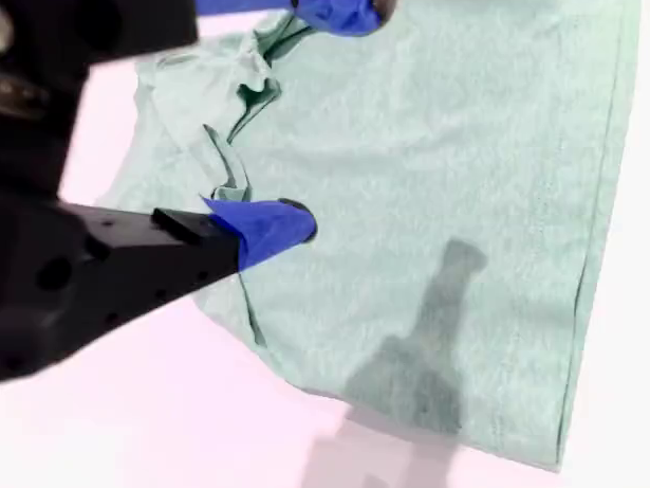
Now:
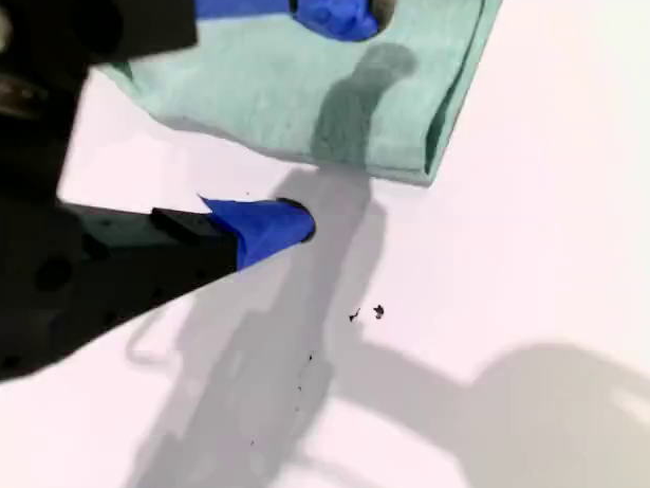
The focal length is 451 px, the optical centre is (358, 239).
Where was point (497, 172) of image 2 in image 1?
out of view
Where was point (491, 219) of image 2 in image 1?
out of view
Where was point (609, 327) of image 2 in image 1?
out of view
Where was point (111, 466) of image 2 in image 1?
out of view
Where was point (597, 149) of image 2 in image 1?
out of view
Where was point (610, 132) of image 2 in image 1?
out of view
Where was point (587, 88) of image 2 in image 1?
out of view
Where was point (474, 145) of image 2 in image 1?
out of view
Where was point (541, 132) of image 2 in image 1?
out of view
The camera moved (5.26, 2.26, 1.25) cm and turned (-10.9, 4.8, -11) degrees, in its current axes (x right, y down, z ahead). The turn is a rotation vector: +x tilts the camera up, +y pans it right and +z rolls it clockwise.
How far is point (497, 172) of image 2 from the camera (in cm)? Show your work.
Same point in image 1: out of view, so can't triangulate
Depth ≈ 11.7 cm
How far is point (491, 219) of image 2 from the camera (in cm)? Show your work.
Same point in image 1: out of view, so can't triangulate
Depth ≈ 11.5 cm
